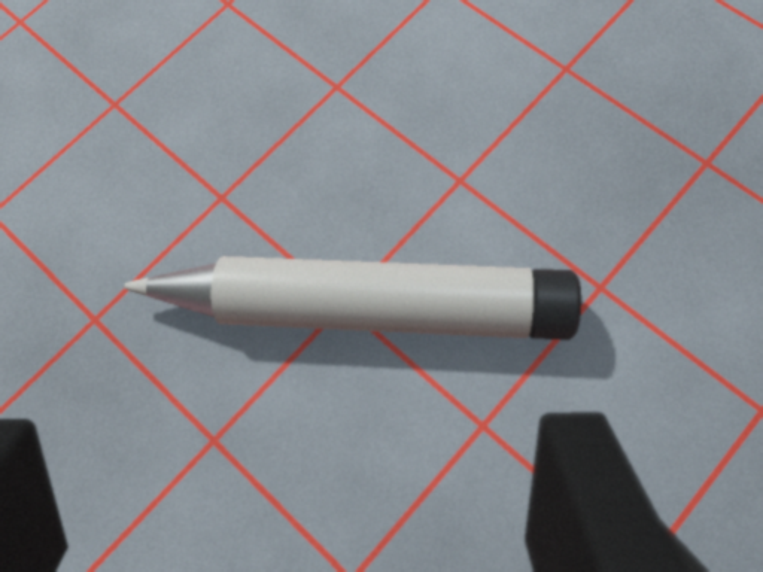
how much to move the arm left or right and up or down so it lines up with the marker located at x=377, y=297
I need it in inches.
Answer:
0.5 inches right; 0.1 inches up.
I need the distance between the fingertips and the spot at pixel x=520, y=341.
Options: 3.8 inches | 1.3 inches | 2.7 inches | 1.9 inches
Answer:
2.7 inches
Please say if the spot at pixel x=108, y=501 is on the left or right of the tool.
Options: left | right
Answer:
left
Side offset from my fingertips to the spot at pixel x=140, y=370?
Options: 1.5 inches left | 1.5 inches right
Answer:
1.5 inches left
